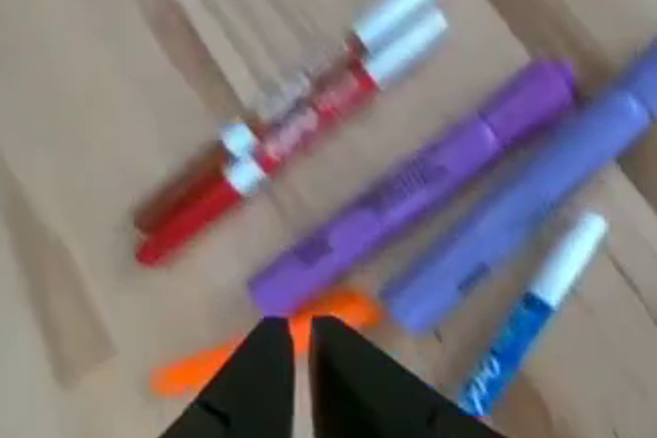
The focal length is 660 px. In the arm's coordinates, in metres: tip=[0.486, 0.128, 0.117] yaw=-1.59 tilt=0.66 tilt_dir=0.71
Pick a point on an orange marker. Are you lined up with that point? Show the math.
Orange marker: pixel (179, 380)
Going straight down, the gripper lands at: (431, 324)
Gap right in the picture ~ -0.093 m
Gap up in the picture ~ -0.023 m
Picture right, in the arm's axes = (cos(yaw), sin(yaw)) = (cos(-1.59), sin(-1.59)) = (-0.019, -1.000)
Picture up, in the arm's axes = (-sin(yaw), cos(yaw)) = (1.000, -0.019)
Move = gap right * picture right + gap up * picture up = -0.093 * (-0.019, -1.000) + (-0.023) * (1.000, -0.019) = (-0.021, 0.093) m
Target = tip + move = (0.486, 0.128) + (-0.021, 0.093) = (0.465, 0.221) m
Length of the move = sqrt((-0.021)**2 + 0.093**2) = 0.095 m
Lined up (within 0.02 m)? 0.095 >= 0.02, so no
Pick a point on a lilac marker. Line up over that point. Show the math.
Lilac marker: pixel (530, 100)
Going straight down, the gripper lands at: (431, 324)
Gap right in the picture ~ 0.031 m
Gap up in the picture ~ 0.067 m
Picture right, in the arm's axes = (cos(yaw), sin(yaw)) = (cos(-1.59), sin(-1.59)) = (-0.019, -1.000)
Picture up, in the arm's axes = (-sin(yaw), cos(yaw)) = (1.000, -0.019)
Move = gap right * picture right + gap up * picture up = 0.031 * (-0.019, -1.000) + 0.067 * (1.000, -0.019) = (0.066, -0.032) m
Target = tip + move = (0.486, 0.128) + (0.066, -0.032) = (0.552, 0.096) m
Length of the move = sqrt(0.066**2 + (-0.032)**2) = 0.073 m
Lined up already (within 0.02 m)? 0.073 >= 0.02, so no
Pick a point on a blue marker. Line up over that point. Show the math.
Blue marker: pixel (570, 256)
Going straight down, the gripper lands at: (431, 324)
Gap right in the picture ~ 0.040 m
Gap up in the picture ~ 0.020 m
Picture right, in the arm's axes = (cos(yaw), sin(yaw)) = (cos(-1.59), sin(-1.59)) = (-0.019, -1.000)
Picture up, in the arm's axes = (-sin(yaw), cos(yaw)) = (1.000, -0.019)
Move = gap right * picture right + gap up * picture up = 0.040 * (-0.019, -1.000) + 0.020 * (1.000, -0.019) = (0.019, -0.040) m
Target = tip + move = (0.486, 0.128) + (0.019, -0.040) = (0.505, 0.088) m
Length of the move = sqrt(0.019**2 + (-0.040)**2) = 0.044 m
Lined up already (within 0.02 m)? 0.044 >= 0.02, so no
